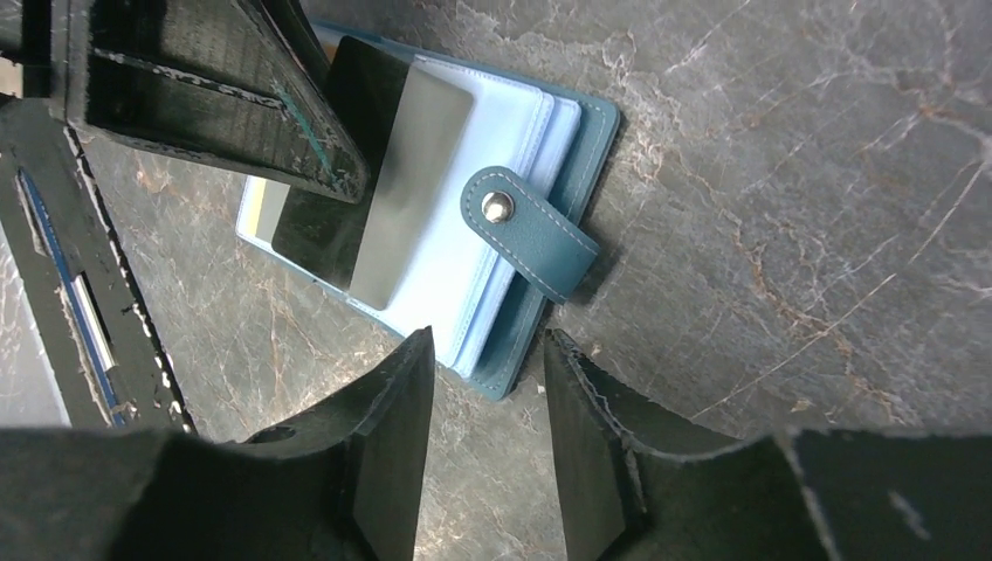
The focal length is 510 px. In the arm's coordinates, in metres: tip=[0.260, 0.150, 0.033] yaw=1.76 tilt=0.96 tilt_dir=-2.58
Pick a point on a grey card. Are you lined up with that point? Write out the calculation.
Grey card: at (435, 102)
Going straight down, the gripper lands at: (516, 331)
Error right in the picture ~ -0.028 m
Error up in the picture ~ 0.078 m
Picture right, in the arm's axes = (cos(yaw), sin(yaw)) = (cos(1.76), sin(1.76)) = (-0.188, 0.982)
Picture up, in the arm's axes = (-sin(yaw), cos(yaw)) = (-0.982, -0.188)
Move = error right * picture right + error up * picture up = -0.028 * (-0.188, 0.982) + 0.078 * (-0.982, -0.188) = (-0.071, -0.042) m
Target = tip + move = (0.260, 0.150) + (-0.071, -0.042) = (0.189, 0.108) m
Length of the move = sqrt((-0.071)**2 + (-0.042)**2) = 0.082 m
Lined up (within 0.02 m)? 0.082 >= 0.02, so no
